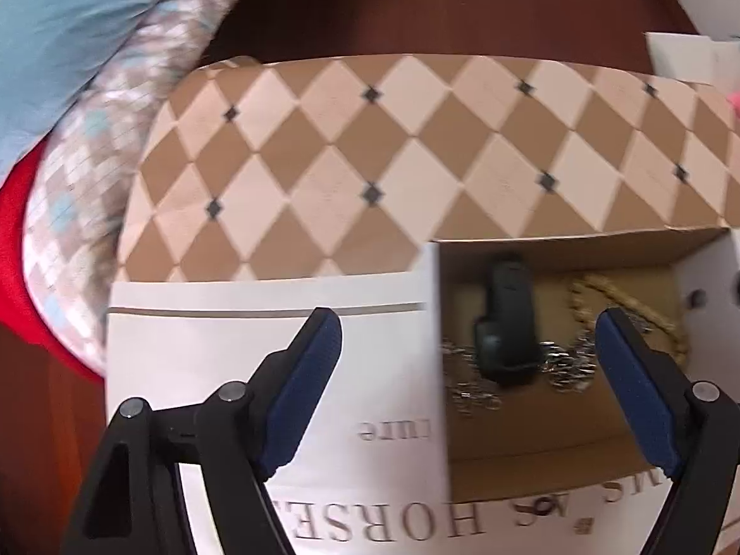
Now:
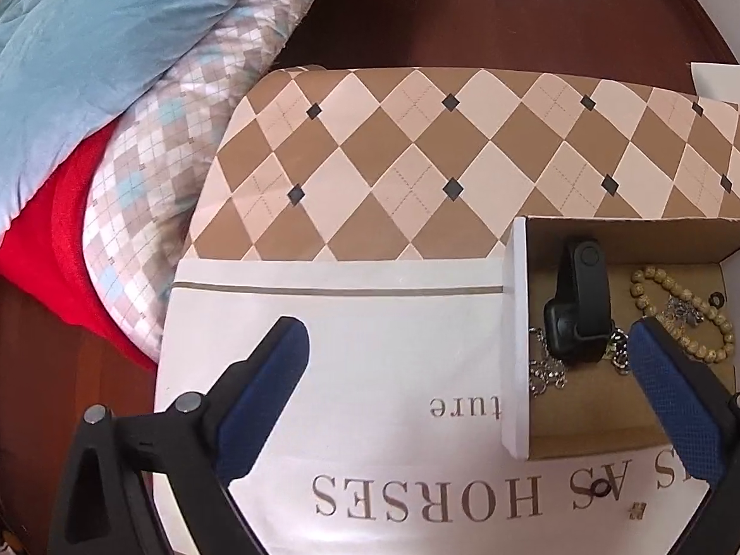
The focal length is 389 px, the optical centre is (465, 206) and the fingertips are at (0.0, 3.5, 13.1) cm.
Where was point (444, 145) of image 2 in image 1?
[364, 145]
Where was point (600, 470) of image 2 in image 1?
[540, 491]
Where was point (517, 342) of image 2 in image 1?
[436, 369]
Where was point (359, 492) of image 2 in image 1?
[302, 514]
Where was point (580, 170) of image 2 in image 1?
[514, 166]
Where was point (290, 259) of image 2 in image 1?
[213, 279]
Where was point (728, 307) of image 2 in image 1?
[680, 314]
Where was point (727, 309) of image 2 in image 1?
[680, 316]
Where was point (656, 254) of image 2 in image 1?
[596, 260]
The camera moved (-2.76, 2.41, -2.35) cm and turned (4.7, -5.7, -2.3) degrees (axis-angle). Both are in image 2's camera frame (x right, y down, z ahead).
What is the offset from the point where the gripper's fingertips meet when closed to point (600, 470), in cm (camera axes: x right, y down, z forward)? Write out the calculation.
In image 1: (540, 491)
Lens distortion: too large to triangulate
Depth ≈ 19.4 cm
Right of the camera ≈ 8.5 cm
Down from the camera ≈ 16.8 cm
Offset = (right, down, depth) - fingertips = (8.5, 16.8, 19.4) - (0.0, 3.5, 13.1) = (8.5, 13.3, 6.3) cm
Between the fingers? no
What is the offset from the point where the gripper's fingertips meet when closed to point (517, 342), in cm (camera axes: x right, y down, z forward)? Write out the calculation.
In image 1: (436, 369)
Lens distortion: too large to triangulate
Depth ≈ 16.7 cm
Right of the camera ≈ 2.3 cm
Down from the camera ≈ 6.1 cm
Offset = (right, down, depth) - fingertips = (2.3, 6.1, 16.7) - (0.0, 3.5, 13.1) = (2.3, 2.6, 3.6) cm
Between the fingers? no
